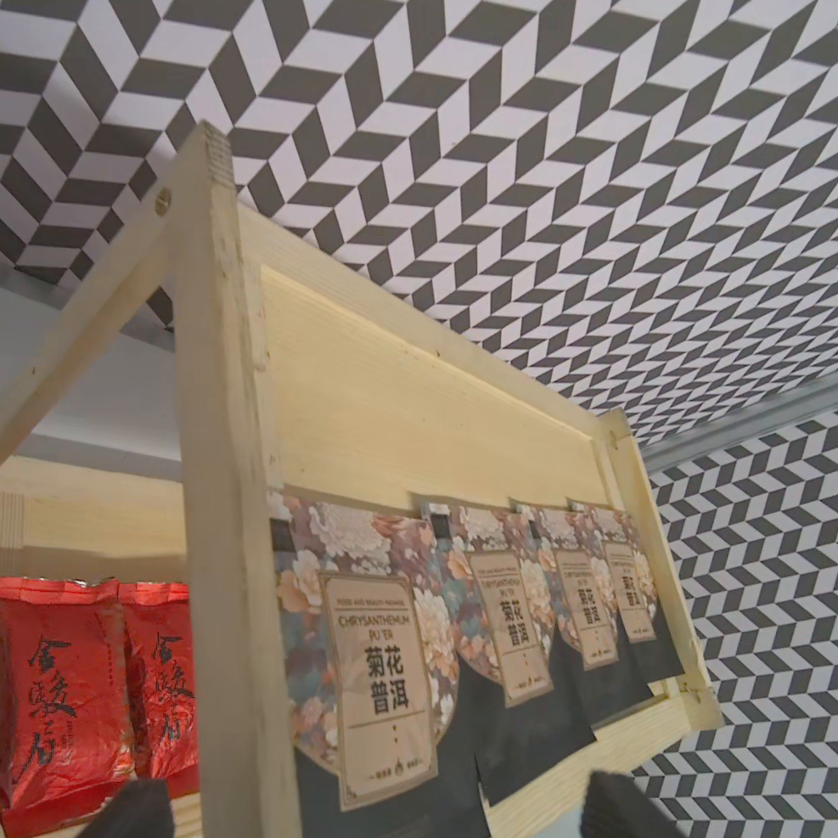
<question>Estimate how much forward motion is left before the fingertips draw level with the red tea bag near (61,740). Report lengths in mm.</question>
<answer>roughly 121 mm</answer>
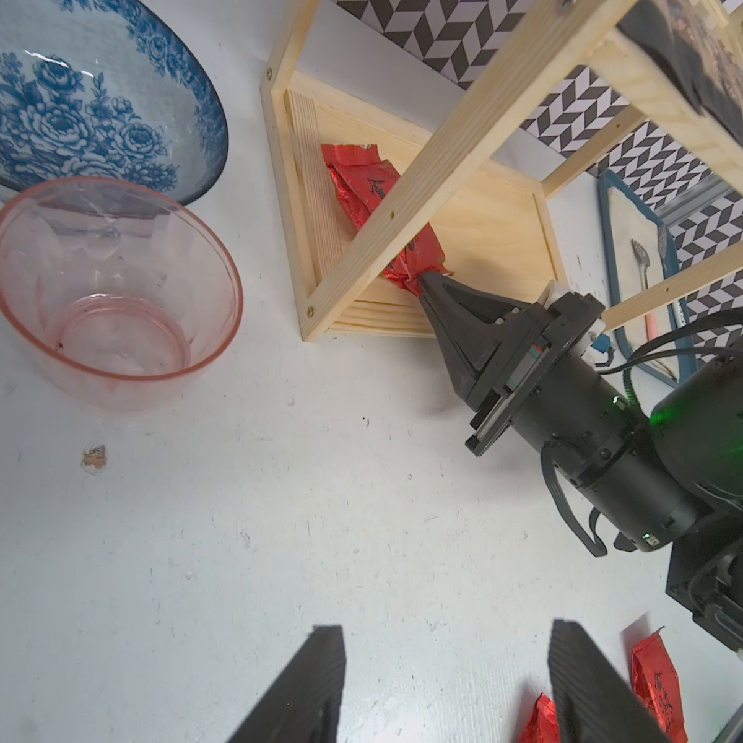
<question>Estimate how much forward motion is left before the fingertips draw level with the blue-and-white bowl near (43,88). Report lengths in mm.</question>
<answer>roughly 181 mm</answer>
